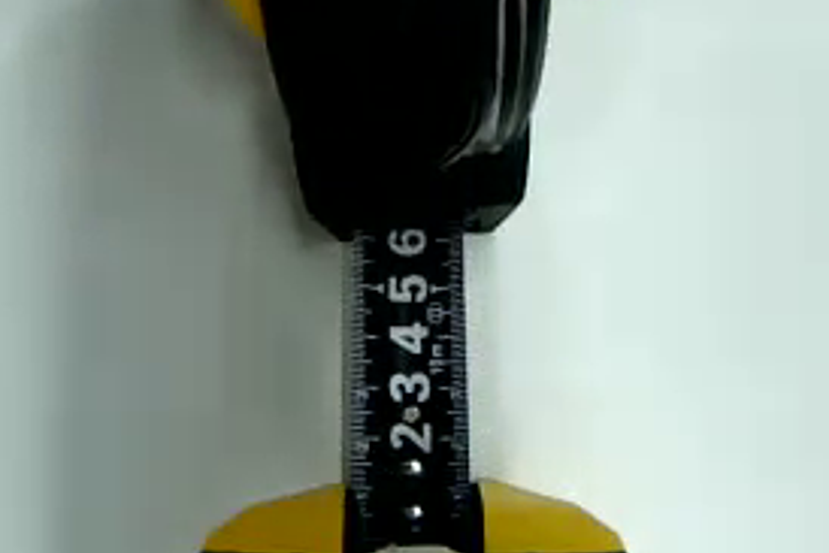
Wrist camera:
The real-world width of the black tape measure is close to 2.3 centimetres.
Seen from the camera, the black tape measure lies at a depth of 11.5 centimetres.
